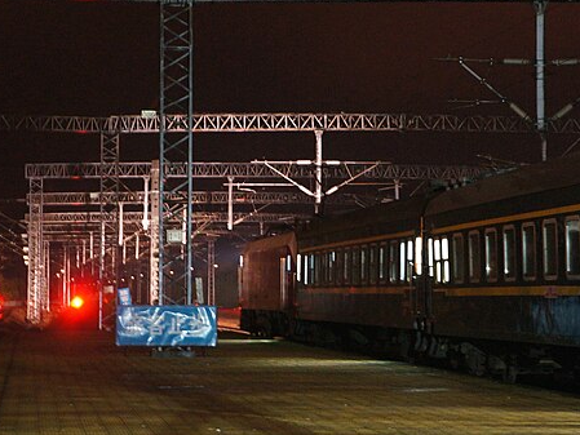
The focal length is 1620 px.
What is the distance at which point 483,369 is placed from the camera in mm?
29067

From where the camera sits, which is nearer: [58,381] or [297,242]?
[58,381]

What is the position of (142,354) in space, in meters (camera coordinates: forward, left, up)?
(38.00, 3.43, -3.19)

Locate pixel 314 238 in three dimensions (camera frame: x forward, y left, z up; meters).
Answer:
(44.47, -0.67, -0.57)

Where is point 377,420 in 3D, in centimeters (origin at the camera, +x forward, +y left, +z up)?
(1876, -101, -234)

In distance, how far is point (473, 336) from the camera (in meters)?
28.2

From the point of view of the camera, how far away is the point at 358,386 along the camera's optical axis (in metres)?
25.0

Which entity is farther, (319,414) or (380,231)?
(380,231)

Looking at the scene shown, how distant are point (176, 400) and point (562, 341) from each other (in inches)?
222

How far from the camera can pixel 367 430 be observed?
1748 cm

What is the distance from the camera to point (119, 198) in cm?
6004

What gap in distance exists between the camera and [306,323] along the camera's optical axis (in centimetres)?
4717

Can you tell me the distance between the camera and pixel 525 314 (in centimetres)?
2532

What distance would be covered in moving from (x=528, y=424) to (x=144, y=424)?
438 cm

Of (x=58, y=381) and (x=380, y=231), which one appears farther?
(x=380, y=231)

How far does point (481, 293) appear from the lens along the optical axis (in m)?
27.7

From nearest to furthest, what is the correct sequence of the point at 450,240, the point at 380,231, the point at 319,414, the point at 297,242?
1. the point at 319,414
2. the point at 450,240
3. the point at 380,231
4. the point at 297,242

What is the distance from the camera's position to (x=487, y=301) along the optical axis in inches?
1077

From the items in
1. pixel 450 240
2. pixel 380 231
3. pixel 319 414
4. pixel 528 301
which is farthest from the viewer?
pixel 380 231

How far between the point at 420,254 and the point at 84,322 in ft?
153

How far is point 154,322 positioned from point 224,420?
17865 millimetres

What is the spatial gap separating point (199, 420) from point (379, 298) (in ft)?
56.0

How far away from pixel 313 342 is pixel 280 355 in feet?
30.8
